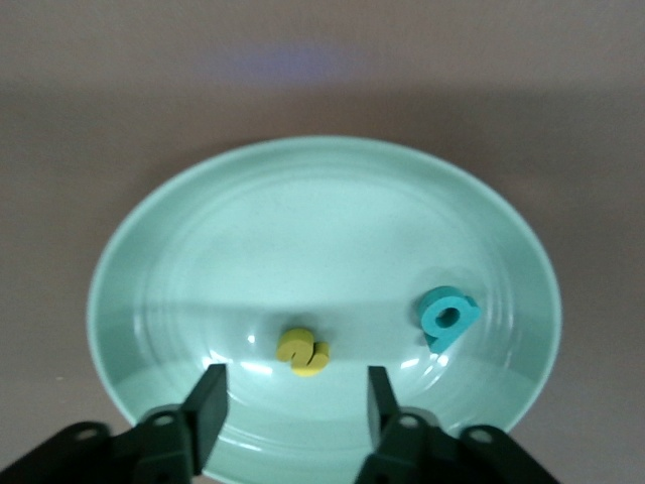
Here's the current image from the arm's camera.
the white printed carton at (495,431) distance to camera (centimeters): white printed carton not found
